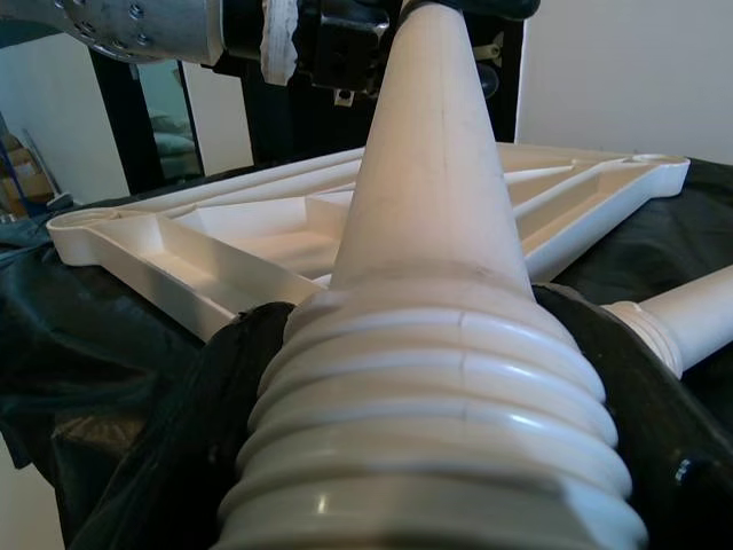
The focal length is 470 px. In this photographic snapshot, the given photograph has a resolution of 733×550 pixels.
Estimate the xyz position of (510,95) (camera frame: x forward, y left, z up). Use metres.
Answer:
(0.822, -0.261, 0.307)

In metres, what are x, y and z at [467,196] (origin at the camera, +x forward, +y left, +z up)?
(0.077, -0.017, 0.012)

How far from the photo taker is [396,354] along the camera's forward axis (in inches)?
2.40

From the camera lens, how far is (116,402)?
0.225 meters

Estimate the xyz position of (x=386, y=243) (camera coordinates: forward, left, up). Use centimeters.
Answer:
(7.0, -0.3, 0.4)

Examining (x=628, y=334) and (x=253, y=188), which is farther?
(x=253, y=188)

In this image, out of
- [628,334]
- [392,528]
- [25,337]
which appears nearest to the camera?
[392,528]

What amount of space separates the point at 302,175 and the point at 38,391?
1.037ft

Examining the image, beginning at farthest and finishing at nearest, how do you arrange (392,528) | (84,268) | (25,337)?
(84,268)
(25,337)
(392,528)

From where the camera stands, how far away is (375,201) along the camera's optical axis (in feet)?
0.258

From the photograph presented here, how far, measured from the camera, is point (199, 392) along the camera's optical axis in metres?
0.064

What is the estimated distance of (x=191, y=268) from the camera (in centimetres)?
36.3

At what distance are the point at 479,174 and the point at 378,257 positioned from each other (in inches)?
1.11

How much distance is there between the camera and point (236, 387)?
0.066 meters

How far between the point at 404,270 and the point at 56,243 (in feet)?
1.421

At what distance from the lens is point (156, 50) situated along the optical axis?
0.708ft

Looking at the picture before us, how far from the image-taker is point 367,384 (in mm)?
60

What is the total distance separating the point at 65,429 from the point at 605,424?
23.6 centimetres

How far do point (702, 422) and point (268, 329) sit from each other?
0.062 meters

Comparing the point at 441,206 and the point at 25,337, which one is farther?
the point at 25,337

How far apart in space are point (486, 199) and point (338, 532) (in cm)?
5.5

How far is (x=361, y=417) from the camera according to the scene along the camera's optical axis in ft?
0.189
